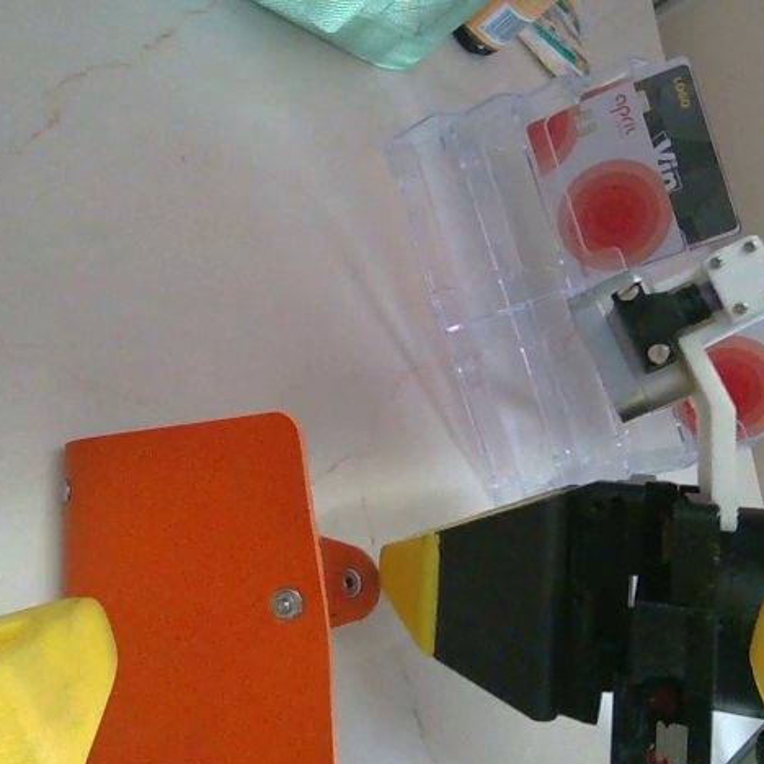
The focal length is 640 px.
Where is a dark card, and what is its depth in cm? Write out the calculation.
Position in the image: (689, 164)
Opposite edges: (660, 73), (713, 241)
Size in the image = sqrt((713 - 660)^2 + (241 - 73)^2) = 176 px
Physical size: about 8.6 cm
Distance from the camera = focal length * physical size / size in the image = 640 * 8.6 / 176 = 31.3 cm
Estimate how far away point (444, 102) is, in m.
0.360
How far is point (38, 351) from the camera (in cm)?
19.1
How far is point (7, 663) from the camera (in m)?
0.073
